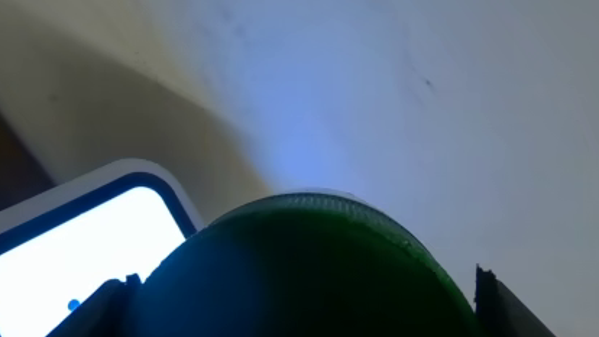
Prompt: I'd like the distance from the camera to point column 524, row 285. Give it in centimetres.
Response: Approximately 23.4 cm.

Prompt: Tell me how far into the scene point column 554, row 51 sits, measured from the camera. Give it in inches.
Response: 7.3 in from the camera.

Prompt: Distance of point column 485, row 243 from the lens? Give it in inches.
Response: Approximately 9.0 in.

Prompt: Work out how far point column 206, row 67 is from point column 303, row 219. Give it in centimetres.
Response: About 16.7 cm.

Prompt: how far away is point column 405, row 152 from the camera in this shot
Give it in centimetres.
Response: 21.9 cm from the camera.

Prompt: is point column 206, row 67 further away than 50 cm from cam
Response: Nope

